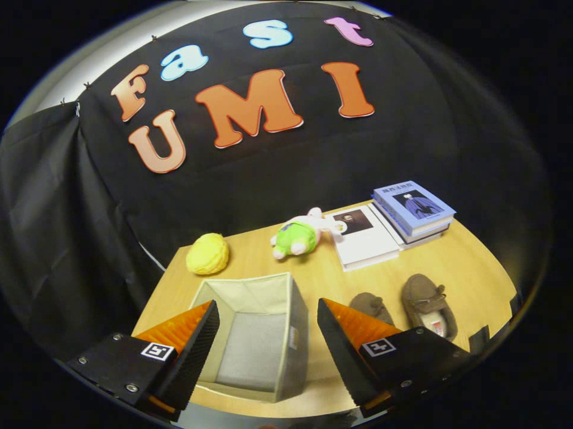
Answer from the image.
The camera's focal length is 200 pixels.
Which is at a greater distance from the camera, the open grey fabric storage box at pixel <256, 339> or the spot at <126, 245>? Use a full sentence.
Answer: Between the open grey fabric storage box at pixel <256, 339> and the spot at <126, 245>, the one lying at greater depth is the spot at <126, 245>.
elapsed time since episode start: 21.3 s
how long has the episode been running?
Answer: 21.3 s
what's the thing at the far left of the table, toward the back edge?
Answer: It's a round, yellow, soft-looking object.
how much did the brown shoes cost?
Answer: Can't tell from the photo.
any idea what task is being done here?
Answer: It looks like a two-gripper tabletop task, perhaps putting items into the open bin, but the photo doesn't confirm it.
